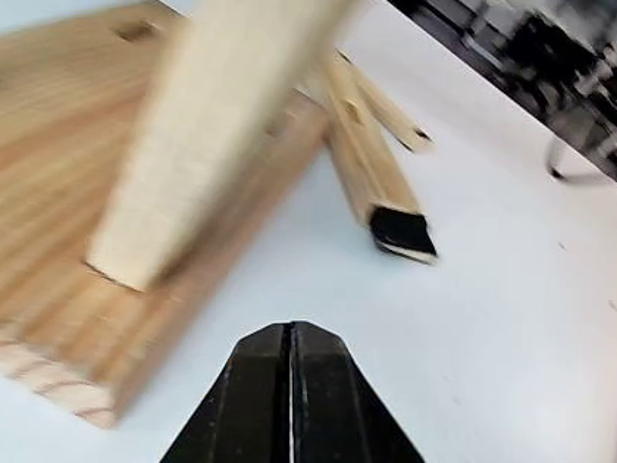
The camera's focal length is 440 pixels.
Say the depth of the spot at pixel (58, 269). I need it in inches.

5.3 inches

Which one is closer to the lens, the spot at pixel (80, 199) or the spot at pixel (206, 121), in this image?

the spot at pixel (206, 121)

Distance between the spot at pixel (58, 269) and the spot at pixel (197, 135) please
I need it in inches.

2.6 inches

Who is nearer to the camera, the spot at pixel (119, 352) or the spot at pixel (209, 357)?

the spot at pixel (119, 352)

